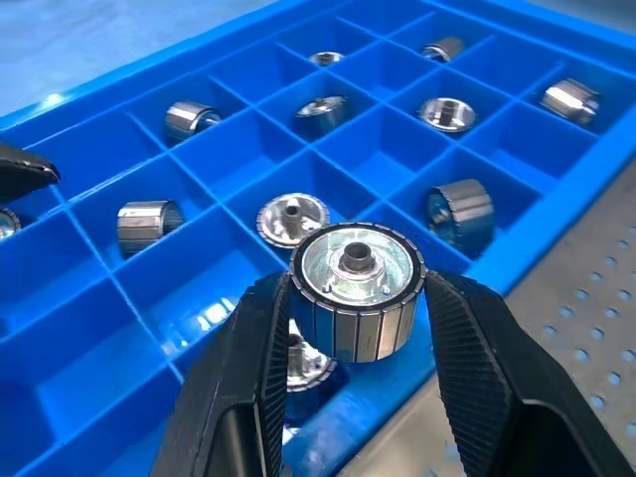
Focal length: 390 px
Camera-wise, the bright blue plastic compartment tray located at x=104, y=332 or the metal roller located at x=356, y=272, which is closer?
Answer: The nearer one is the metal roller.
